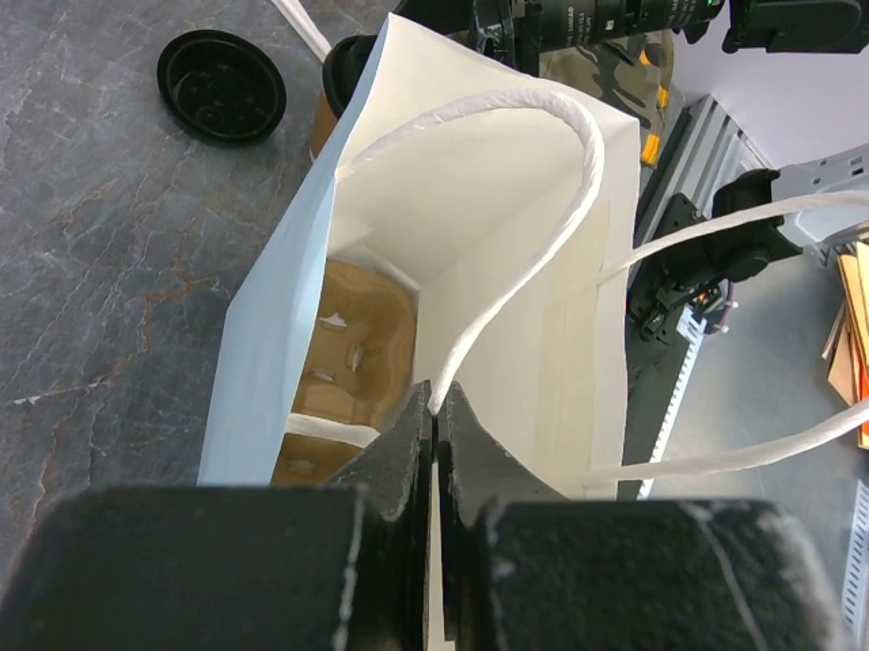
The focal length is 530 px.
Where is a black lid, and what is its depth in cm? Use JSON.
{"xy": [222, 87], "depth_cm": 40.9}
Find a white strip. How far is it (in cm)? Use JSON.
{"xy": [689, 328], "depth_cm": 62.0}
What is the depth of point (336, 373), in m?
0.408
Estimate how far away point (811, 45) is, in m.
0.286
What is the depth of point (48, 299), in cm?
33.3
